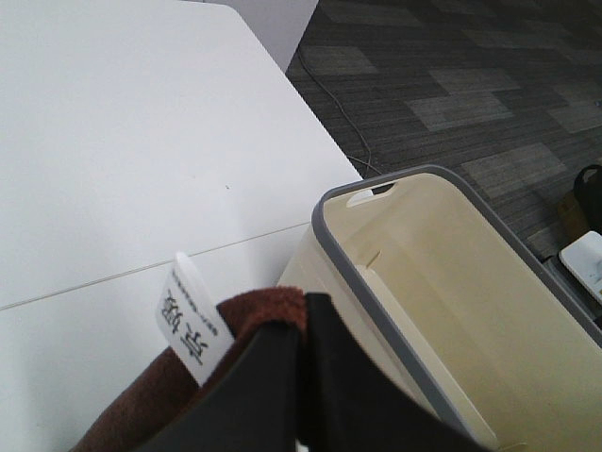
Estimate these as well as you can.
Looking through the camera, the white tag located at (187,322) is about 13 cm away.
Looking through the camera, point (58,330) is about 50 cm away.
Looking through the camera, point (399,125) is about 271 cm away.
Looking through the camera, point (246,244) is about 67 cm away.
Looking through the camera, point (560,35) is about 532 cm away.
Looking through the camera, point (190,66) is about 87 cm away.
